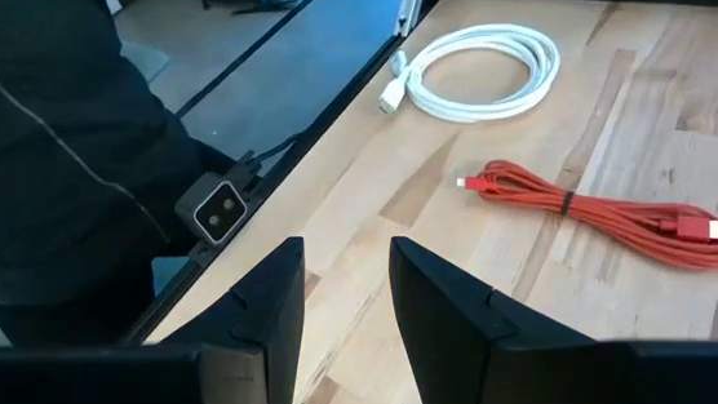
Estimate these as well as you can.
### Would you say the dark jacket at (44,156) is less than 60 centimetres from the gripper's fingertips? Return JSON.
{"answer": true}

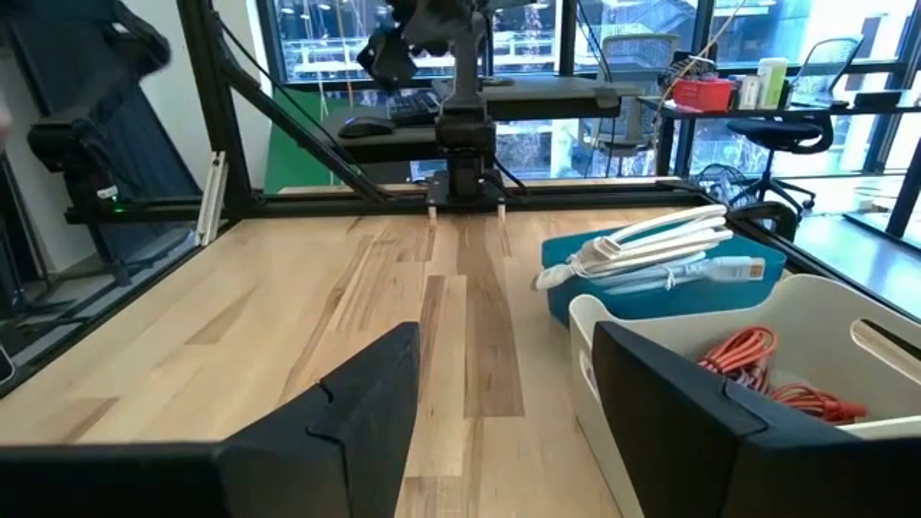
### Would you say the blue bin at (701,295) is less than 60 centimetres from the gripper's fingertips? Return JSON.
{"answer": true}

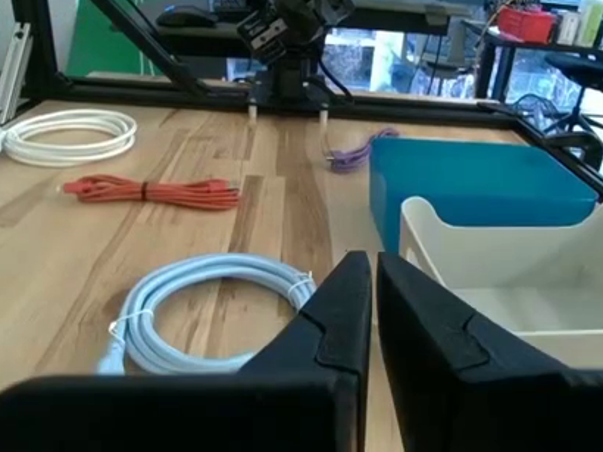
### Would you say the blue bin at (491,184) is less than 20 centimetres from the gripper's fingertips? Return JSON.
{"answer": false}

